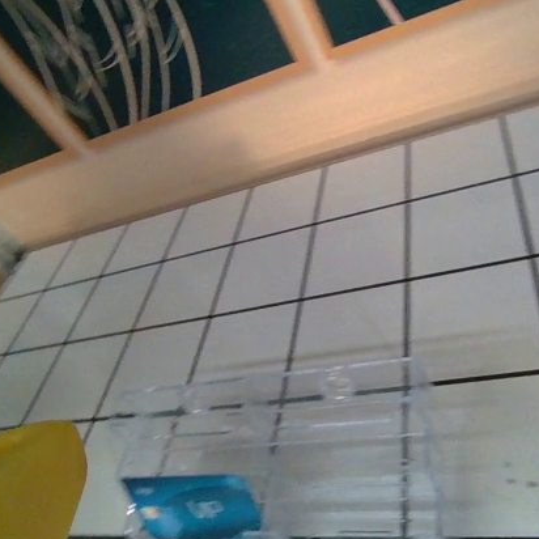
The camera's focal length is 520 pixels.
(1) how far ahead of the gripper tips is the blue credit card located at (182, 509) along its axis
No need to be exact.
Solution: The along-axis distance from the fingertips to the blue credit card located at (182, 509) works out to 0.14 m.
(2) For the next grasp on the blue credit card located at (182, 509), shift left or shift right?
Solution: To center on the blue credit card located at (182, 509), the arm must translate left.
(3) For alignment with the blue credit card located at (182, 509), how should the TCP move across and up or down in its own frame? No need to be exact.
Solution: The in-plane displacement from the gripper axis to the blue credit card located at (182, 509) amounts to 0.09 m left and 0.20 m down.
